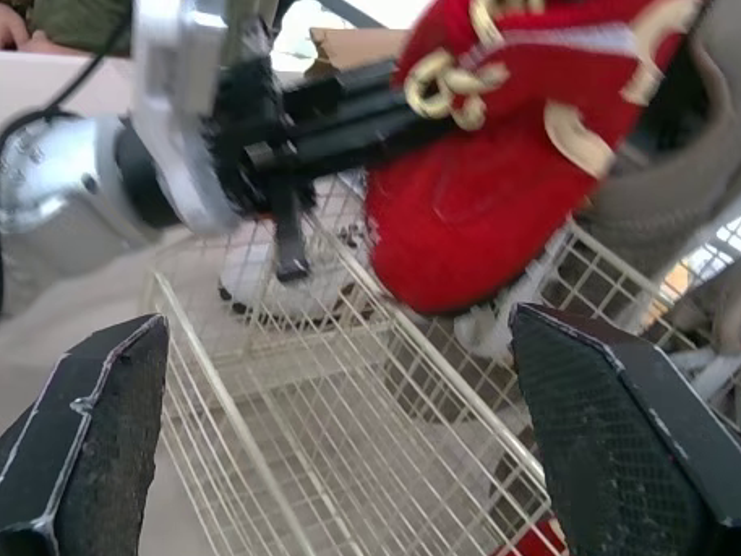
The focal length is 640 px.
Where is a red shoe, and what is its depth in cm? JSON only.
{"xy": [547, 65], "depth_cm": 16.8}
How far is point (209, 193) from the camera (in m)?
0.240
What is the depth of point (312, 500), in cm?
32.8
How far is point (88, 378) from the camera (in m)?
0.075
